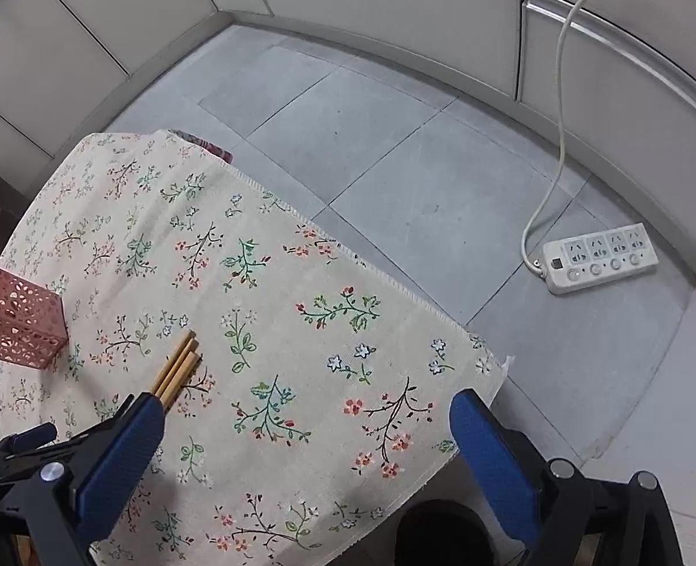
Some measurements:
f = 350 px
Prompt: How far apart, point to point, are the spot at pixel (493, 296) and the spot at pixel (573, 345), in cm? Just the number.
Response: 14.0

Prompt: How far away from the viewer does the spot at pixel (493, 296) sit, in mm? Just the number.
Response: 472

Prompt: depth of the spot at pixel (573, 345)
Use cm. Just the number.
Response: 41.8

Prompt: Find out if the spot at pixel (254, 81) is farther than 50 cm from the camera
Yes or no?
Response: yes

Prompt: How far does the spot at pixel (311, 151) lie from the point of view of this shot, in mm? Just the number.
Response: 654

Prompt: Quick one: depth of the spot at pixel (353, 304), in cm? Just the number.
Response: 22.9

